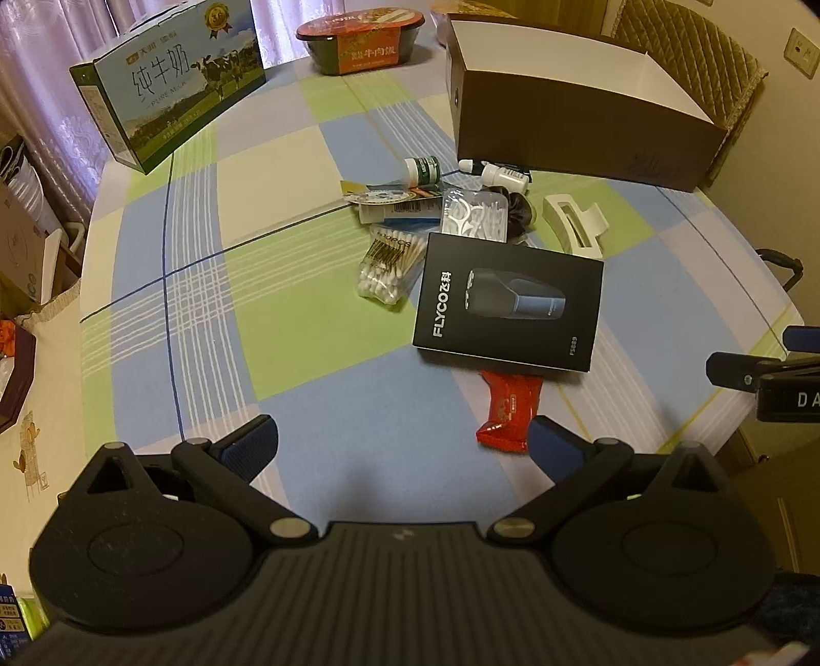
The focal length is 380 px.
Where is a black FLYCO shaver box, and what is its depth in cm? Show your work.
Pixel: (510, 300)
Endpoints: (500, 360), (518, 245)
Size in the image = sqrt((518 - 500)**2 + (360 - 245)**2) = 116 px
Real size ~ 7.8 cm
Distance from the camera = focal length * real size / size in the image = 380 * 7.8 / 116 = 25.6 cm
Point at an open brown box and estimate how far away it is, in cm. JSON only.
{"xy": [579, 118], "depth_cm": 32.8}
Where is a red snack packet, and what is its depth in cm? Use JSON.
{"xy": [508, 416], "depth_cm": 23.5}
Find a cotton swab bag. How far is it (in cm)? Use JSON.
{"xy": [390, 266], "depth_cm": 30.2}
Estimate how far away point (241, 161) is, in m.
0.422
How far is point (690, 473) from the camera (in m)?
0.072
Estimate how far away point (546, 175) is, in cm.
39.8
